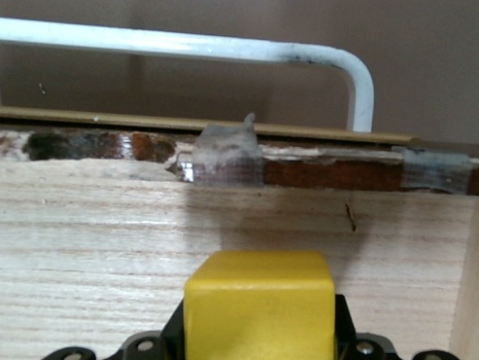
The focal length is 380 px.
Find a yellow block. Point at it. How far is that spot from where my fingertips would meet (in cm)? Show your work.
Where the fingertips would meet: at (267, 314), depth ≈ 16.4 cm
Yellow block: at (260, 307), depth ≈ 12.9 cm
Forward = object depth − fingertip depth = 12.9 − 16.4 = -3.5 cm
Right of the fingertips ≈ 0.0 cm
Down from the fingertips ≈ -1.5 cm
Distance = √(forward² + right² + down²) = √((-3.5)² + 0.0² + (-1.5)²) = 3.8 cm
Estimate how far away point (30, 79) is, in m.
0.261
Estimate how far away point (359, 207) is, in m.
0.196
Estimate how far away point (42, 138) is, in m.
0.118
